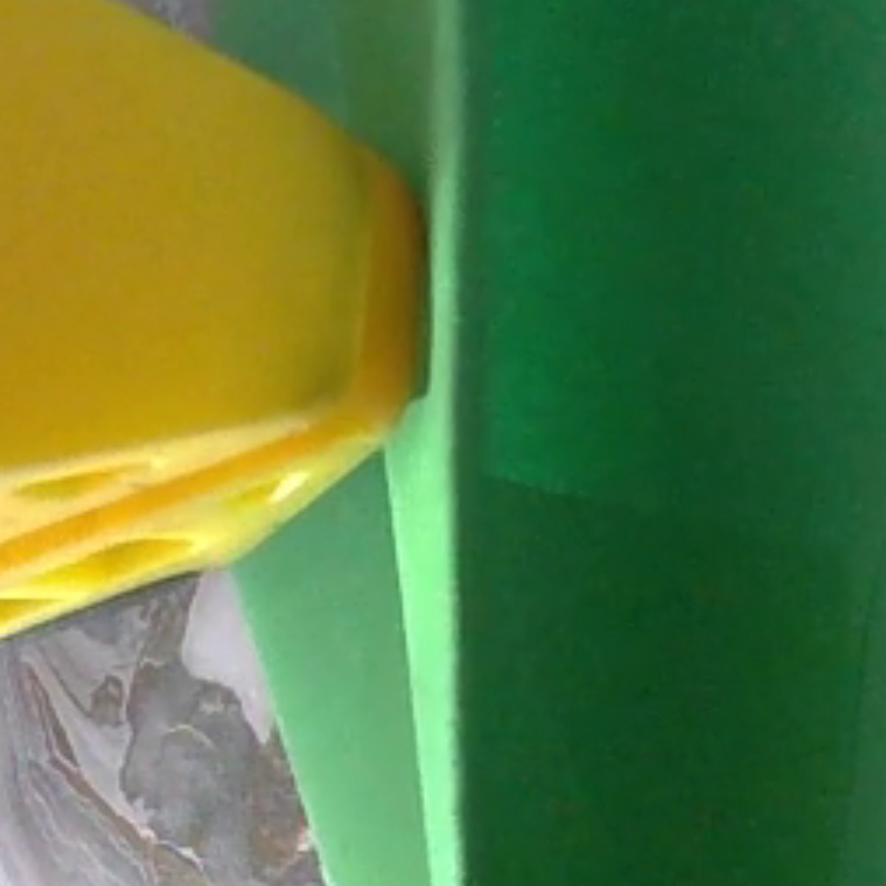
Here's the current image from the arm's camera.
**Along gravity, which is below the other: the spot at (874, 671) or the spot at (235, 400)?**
The spot at (874, 671).

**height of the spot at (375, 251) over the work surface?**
~30 millimeters.

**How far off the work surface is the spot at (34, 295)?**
~47 millimeters.

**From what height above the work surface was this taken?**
~69 millimeters.

